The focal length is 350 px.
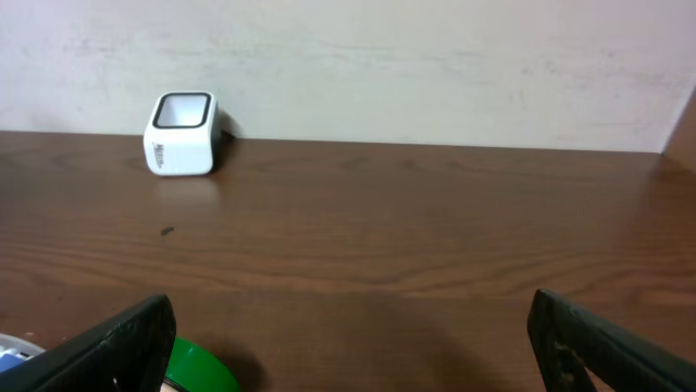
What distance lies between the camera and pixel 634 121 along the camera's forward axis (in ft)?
1.913

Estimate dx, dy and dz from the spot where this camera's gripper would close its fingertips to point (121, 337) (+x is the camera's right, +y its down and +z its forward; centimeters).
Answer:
(-4.8, -0.4, -2.0)

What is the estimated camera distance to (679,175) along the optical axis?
54.4cm

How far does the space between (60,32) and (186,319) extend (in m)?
0.517

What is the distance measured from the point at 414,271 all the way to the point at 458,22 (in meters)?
0.377

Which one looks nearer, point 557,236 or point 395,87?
point 557,236

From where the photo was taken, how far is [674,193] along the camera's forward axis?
49.6 cm

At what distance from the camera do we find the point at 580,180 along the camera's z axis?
522mm

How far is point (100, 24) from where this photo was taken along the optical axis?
522 millimetres

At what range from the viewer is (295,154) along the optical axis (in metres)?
0.564

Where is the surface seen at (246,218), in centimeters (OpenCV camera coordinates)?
(-11.6, 2.8, 41.4)

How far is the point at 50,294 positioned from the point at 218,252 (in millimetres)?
143

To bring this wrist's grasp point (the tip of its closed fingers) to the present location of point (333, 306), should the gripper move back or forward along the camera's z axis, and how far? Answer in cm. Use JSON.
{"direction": "forward", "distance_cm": 21.3}

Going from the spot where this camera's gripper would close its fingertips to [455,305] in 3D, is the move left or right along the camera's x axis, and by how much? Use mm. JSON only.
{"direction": "right", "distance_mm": 98}

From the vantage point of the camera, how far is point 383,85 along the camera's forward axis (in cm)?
56.0

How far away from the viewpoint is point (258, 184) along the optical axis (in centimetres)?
48.0

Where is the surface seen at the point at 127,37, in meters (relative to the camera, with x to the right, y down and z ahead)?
(-0.329, -0.238, 0.530)

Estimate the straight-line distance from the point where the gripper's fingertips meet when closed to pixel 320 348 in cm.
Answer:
19.7

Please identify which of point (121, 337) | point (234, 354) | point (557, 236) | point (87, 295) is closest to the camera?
point (121, 337)

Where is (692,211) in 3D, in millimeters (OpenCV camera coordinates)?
(454, 23, 458)

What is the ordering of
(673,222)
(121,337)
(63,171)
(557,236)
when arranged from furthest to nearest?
(63,171) → (673,222) → (557,236) → (121,337)

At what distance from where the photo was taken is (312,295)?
12.50 inches

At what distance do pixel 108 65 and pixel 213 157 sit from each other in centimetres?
24.6

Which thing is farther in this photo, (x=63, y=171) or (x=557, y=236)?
(x=63, y=171)

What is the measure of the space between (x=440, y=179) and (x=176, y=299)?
0.370 meters

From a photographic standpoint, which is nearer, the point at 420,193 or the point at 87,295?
the point at 87,295

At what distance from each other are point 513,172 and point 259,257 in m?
0.399
